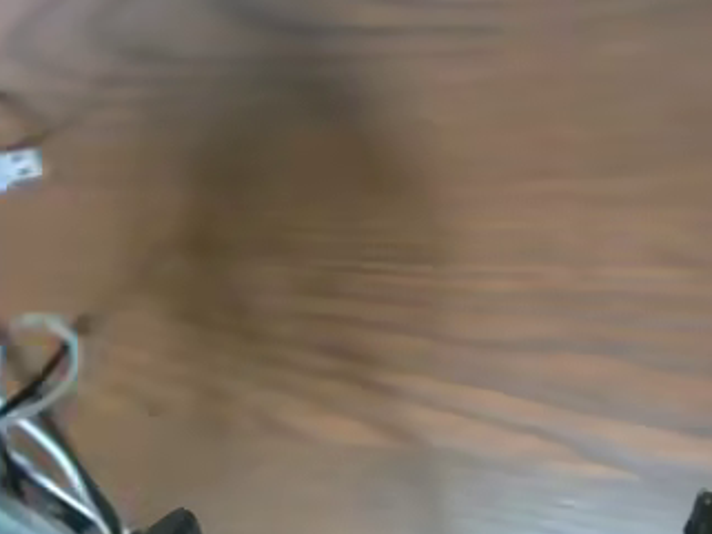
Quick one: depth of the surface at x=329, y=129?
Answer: 0.389m.
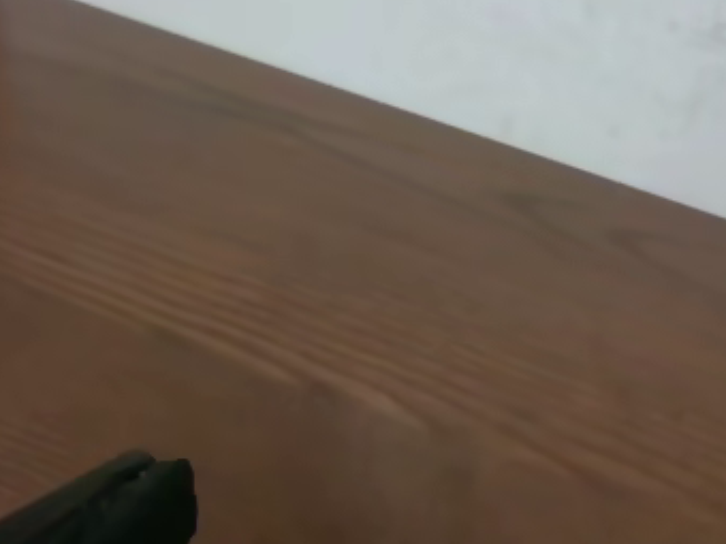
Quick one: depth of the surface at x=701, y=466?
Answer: 0.329m.
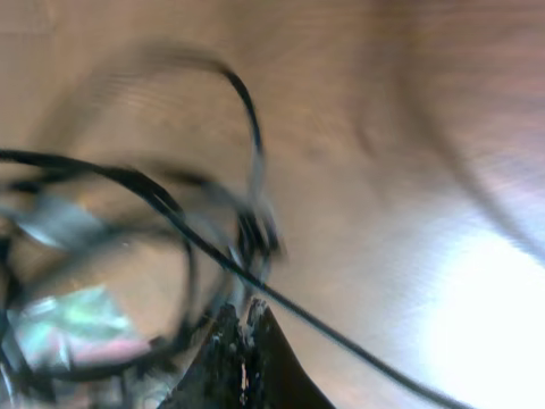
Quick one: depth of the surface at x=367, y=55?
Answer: 0.219m.
